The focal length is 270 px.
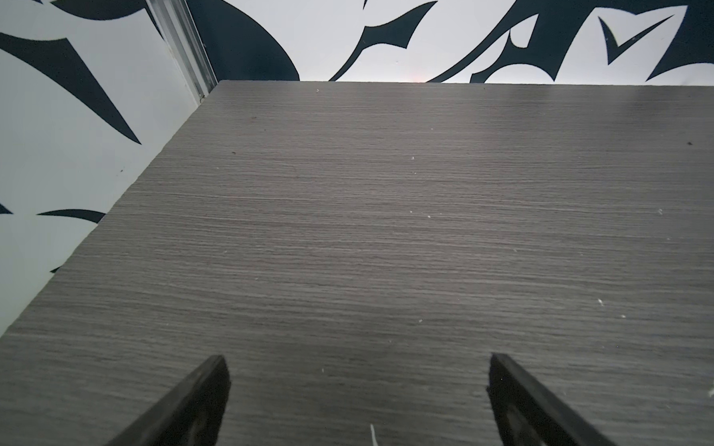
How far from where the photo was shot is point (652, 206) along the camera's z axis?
0.228 metres

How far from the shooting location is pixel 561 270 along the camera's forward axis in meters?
0.192

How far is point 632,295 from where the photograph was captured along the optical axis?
18.0 centimetres

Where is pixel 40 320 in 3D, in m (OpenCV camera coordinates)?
(-0.215, 0.062, 0.182)

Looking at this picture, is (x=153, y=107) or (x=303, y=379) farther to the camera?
(x=153, y=107)

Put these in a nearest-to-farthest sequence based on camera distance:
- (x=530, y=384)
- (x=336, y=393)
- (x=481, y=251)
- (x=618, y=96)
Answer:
(x=530, y=384) < (x=336, y=393) < (x=481, y=251) < (x=618, y=96)

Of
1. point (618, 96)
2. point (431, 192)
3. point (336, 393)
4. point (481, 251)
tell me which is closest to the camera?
point (336, 393)

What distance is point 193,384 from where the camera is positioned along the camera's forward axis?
0.252ft

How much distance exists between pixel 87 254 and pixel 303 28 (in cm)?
36.2

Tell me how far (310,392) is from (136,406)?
96 millimetres

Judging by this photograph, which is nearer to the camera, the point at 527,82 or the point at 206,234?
the point at 206,234

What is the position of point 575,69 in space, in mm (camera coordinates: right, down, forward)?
(317, -208, 388)

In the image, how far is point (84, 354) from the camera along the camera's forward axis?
0.168 metres

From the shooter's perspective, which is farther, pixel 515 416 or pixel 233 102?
pixel 233 102

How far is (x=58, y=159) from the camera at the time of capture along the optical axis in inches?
10.30

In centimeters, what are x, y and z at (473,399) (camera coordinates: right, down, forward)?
(6.3, 8.9, 14.7)

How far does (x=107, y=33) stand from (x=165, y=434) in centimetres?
41.9

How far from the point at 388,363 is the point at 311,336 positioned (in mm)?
49

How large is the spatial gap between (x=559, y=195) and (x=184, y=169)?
362mm

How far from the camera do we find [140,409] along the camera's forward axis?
0.485 ft

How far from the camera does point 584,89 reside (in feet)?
1.171

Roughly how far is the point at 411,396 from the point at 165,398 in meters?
0.121

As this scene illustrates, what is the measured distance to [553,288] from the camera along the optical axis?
18.5 centimetres
